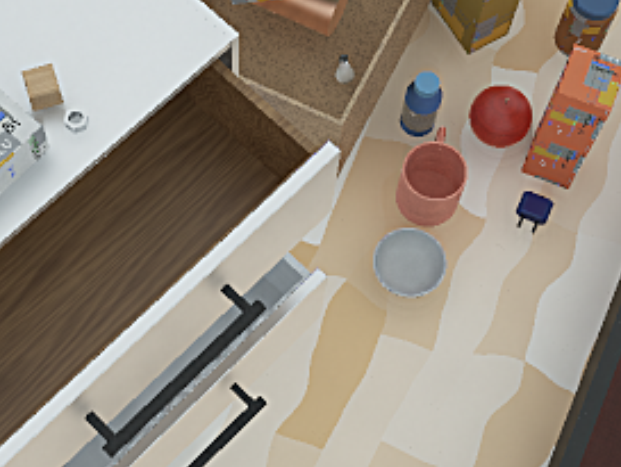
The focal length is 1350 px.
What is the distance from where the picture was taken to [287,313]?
1.25 m

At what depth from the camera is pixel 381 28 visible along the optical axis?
1.81 meters

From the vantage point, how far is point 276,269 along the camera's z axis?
1333 mm

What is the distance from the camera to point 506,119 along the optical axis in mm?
1690

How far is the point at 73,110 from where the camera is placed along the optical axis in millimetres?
1004

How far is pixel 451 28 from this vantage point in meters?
1.81

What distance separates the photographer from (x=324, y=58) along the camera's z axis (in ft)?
5.86

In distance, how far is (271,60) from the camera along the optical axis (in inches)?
70.13

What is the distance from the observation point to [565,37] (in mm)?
1772
